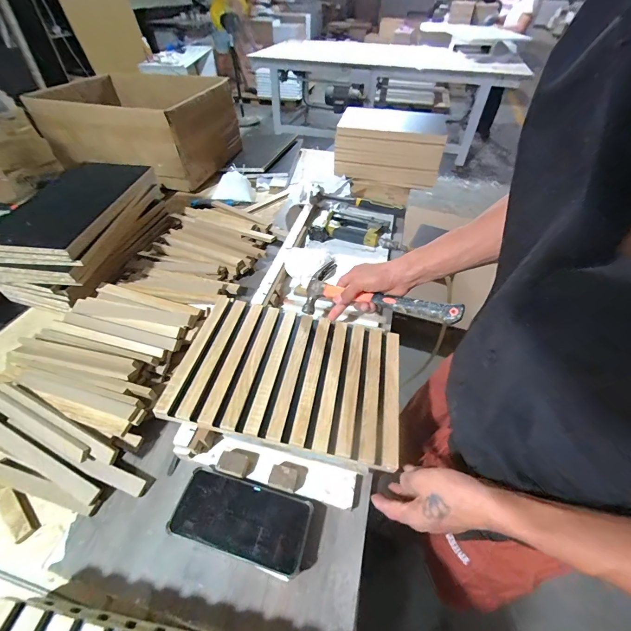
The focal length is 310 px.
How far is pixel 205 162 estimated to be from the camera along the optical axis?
1.077 m

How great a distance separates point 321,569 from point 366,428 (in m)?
0.173

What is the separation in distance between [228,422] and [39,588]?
0.903 feet

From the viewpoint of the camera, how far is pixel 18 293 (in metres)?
0.645

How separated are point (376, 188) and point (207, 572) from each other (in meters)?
1.045

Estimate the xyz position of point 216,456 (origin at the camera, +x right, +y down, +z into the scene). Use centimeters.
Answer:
(-14.1, 20.2, 44.2)

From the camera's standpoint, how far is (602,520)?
0.833 ft

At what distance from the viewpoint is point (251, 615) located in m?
0.341

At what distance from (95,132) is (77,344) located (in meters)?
0.868

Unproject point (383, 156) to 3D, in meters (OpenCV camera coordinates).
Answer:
(0.224, -0.528, 1.027)

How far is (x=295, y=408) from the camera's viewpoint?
45.2cm

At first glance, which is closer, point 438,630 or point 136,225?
point 136,225

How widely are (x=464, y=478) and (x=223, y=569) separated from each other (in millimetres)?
302

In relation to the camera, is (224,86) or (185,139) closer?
(185,139)

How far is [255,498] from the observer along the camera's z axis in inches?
15.57

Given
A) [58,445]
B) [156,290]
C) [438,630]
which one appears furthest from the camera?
[438,630]

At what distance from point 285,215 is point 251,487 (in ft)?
2.399

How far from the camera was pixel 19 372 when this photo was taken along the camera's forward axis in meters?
0.523

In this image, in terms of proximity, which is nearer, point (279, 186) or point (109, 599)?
point (109, 599)

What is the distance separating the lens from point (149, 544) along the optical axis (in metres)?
0.387

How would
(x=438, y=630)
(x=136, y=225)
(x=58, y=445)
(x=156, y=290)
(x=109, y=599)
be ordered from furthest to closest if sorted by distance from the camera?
(x=438, y=630) > (x=136, y=225) > (x=156, y=290) > (x=58, y=445) > (x=109, y=599)

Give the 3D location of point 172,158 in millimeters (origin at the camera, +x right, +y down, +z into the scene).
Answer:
(-443, -488, 960)

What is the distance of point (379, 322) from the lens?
616 mm
